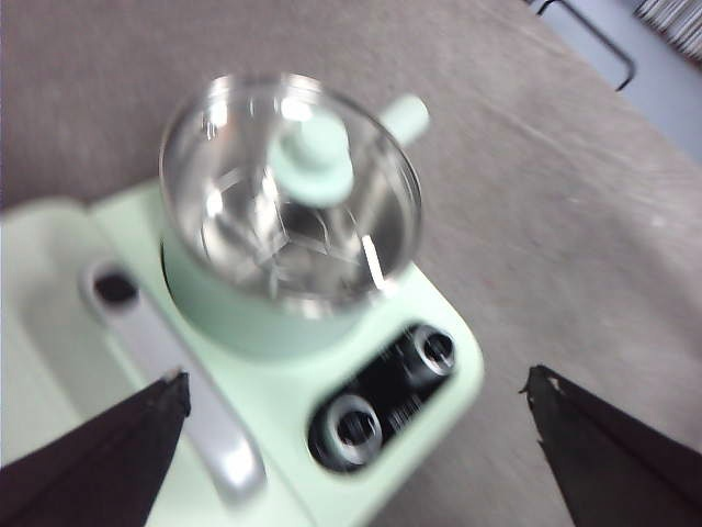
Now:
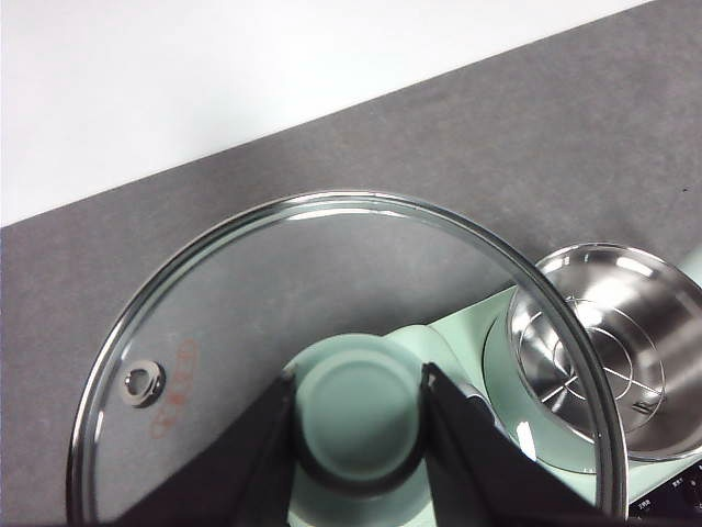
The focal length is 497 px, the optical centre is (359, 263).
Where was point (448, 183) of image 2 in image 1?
[131, 66]
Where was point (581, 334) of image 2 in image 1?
moved
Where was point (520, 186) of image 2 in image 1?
[223, 74]
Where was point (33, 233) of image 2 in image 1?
out of view
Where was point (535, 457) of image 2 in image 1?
[229, 353]
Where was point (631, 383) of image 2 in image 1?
[330, 253]
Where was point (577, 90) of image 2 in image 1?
out of view
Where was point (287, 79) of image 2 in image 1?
out of view
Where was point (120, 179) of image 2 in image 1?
out of view
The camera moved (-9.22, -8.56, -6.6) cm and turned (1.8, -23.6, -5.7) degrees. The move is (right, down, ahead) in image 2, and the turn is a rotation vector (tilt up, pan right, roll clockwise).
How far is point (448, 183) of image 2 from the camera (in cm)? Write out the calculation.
Match in image 1: (131, 66)
Lens distortion: small
Corrected for the turn = (131, 66) rotated by (-1.8, 23.6, 5.7) degrees = (368, 90)
Shift in y = 90 - 183 = -93 px
Pixels from centre = 90 - 263 = -173 px
Depth = (focal length × move down - pixels from centre × move ahead) / shift = (497 × (-8.56) - (-173) × (-6.6)) / (-93) = (-4254.32 - 1141.8) / (-93) = -5396.12 / (-93) = 58.0 cm
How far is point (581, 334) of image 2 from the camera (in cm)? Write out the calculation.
Match in image 1: it moved, so can't triangulate
Estimated depth ≈ 15.6 cm
